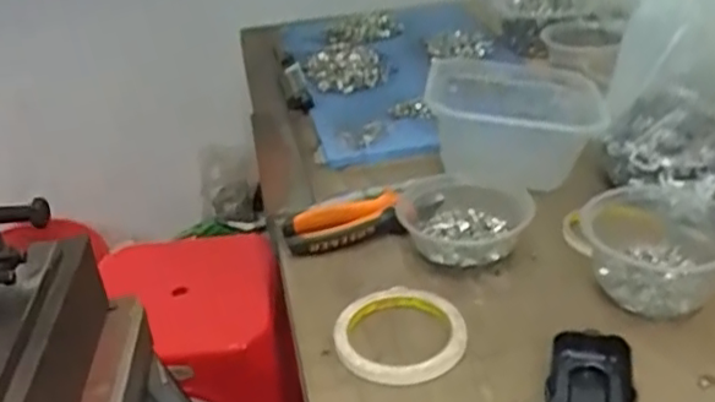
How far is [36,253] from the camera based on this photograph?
1.788ft

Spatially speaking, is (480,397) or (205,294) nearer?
(480,397)

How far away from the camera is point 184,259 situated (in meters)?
1.062

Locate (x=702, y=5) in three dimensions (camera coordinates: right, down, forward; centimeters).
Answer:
(29.7, -16.8, 62.3)

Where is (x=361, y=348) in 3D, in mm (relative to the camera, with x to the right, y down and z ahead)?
(3, 109, 534)

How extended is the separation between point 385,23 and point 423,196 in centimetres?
51.0

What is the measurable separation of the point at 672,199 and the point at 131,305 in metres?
0.492

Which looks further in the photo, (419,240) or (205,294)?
(205,294)

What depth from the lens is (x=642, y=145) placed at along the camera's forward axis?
2.144 feet

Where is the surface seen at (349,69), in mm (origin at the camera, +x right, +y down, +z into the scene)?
(-10, -171, 943)

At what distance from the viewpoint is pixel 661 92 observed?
0.685 metres

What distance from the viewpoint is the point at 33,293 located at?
529mm

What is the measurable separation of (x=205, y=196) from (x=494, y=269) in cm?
100.7

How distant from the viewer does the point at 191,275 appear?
1049 mm

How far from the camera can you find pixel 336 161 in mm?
769

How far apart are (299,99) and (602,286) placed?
47.0cm

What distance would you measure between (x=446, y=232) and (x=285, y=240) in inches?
5.71

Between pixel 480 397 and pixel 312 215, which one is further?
pixel 312 215

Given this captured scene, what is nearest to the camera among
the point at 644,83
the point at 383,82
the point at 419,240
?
the point at 419,240

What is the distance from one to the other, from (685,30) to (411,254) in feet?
1.007

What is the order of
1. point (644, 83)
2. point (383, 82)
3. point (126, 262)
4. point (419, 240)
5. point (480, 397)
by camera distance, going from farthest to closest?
point (126, 262)
point (383, 82)
point (644, 83)
point (419, 240)
point (480, 397)

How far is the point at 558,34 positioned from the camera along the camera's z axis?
0.964 metres

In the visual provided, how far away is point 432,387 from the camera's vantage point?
0.492 metres
